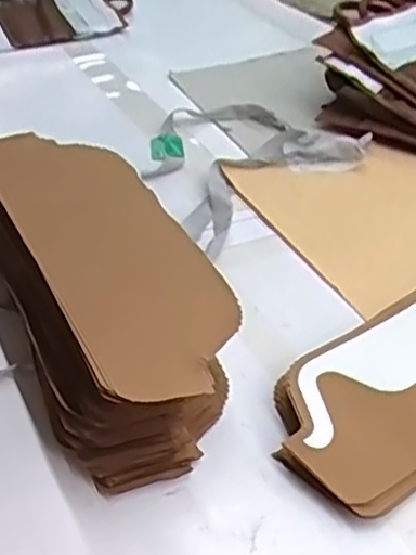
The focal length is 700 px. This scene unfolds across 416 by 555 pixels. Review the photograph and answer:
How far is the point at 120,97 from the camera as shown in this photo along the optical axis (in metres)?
1.41

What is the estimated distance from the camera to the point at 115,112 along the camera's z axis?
1425 mm

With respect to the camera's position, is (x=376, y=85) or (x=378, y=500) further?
(x=376, y=85)

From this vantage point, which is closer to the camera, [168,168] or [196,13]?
[168,168]

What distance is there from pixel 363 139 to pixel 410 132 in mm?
57

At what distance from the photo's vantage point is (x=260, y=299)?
71.4 centimetres

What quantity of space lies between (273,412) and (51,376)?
0.645 ft

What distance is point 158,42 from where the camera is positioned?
4.419ft

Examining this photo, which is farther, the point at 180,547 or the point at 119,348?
the point at 119,348

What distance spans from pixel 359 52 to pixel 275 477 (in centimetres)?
70.1

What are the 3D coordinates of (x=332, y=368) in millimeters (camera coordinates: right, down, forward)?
(107, 79, 616)

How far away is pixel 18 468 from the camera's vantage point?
0.53m

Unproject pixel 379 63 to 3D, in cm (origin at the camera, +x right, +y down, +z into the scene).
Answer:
(22.9, -28.4, 104.3)

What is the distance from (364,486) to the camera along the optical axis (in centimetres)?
52.3

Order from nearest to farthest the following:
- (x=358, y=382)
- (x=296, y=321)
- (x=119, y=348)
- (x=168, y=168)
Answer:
(x=119, y=348) → (x=358, y=382) → (x=296, y=321) → (x=168, y=168)

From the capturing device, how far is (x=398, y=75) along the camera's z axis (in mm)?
1038

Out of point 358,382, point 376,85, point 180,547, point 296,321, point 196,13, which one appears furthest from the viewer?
point 196,13

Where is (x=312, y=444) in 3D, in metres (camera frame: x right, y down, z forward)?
(0.082, 0.131, 0.545)

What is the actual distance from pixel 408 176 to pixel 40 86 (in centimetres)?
70.2

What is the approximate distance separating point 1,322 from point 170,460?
0.752 feet

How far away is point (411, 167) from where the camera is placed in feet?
3.10

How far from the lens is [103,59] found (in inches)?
53.09

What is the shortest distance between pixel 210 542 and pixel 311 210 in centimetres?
47.7
